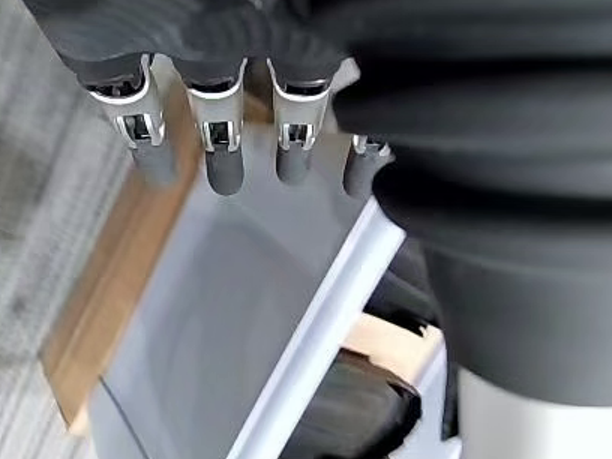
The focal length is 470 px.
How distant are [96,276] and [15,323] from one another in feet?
0.396

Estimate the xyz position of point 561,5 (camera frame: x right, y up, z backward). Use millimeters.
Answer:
(24, 21, -50)

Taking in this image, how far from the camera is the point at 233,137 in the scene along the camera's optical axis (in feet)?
0.509

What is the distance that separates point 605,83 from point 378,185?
0.031 m

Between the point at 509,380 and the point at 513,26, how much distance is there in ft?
0.149

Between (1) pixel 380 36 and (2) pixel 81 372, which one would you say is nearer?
(1) pixel 380 36

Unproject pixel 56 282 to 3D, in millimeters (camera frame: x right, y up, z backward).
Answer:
(-320, -67, -565)

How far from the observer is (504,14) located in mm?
53

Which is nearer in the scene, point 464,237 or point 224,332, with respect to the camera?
point 464,237

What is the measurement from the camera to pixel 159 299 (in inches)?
18.55

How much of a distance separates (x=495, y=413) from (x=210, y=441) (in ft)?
1.042

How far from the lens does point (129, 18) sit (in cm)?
7.8

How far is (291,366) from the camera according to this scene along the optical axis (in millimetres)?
308

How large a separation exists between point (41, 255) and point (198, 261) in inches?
9.44

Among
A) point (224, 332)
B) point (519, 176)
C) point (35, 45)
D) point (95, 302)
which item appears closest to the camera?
point (519, 176)

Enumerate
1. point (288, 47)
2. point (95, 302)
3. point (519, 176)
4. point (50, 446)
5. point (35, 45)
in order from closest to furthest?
point (519, 176), point (288, 47), point (35, 45), point (95, 302), point (50, 446)

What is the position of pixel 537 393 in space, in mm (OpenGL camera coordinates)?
(32, -23, -67)

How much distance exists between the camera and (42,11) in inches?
3.14

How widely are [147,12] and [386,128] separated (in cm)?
4.3

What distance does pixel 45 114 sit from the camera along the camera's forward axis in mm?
493

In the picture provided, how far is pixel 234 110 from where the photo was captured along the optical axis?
0.475ft

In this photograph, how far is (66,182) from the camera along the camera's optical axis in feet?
1.736

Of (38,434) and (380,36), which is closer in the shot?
(380,36)
